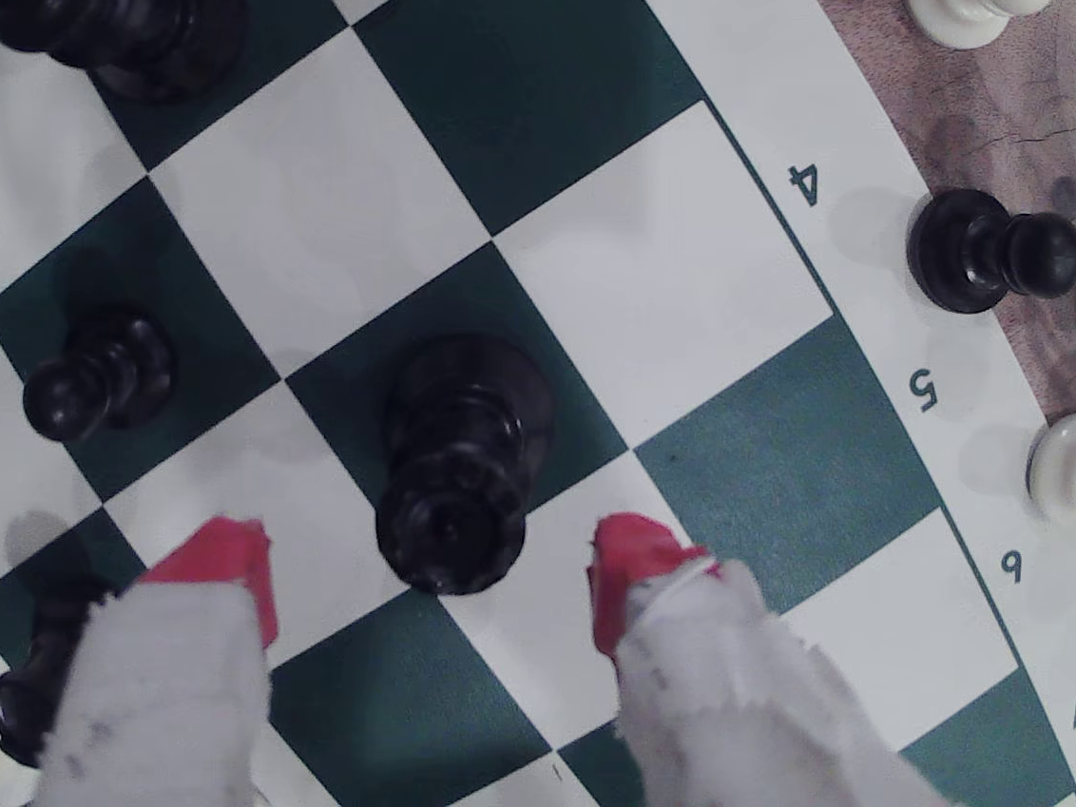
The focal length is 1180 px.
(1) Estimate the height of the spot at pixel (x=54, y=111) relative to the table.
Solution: Around 0.0 cm.
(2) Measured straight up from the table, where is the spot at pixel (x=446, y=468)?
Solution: Around 4.9 cm.
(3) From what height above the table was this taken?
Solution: Around 16.9 cm.
